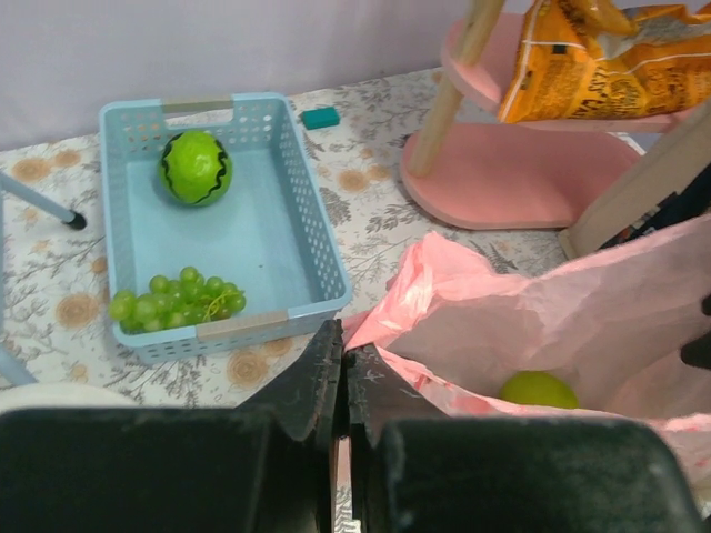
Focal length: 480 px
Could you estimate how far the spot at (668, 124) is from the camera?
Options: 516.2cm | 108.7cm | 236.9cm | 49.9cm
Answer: 49.9cm
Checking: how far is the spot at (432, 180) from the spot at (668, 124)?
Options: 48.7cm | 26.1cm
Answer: 26.1cm
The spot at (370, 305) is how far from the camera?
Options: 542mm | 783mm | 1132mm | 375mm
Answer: 542mm
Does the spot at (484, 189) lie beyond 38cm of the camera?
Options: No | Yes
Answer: Yes
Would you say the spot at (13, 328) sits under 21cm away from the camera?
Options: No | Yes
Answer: No
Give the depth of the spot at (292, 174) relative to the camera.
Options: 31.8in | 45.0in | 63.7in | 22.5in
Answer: 22.5in
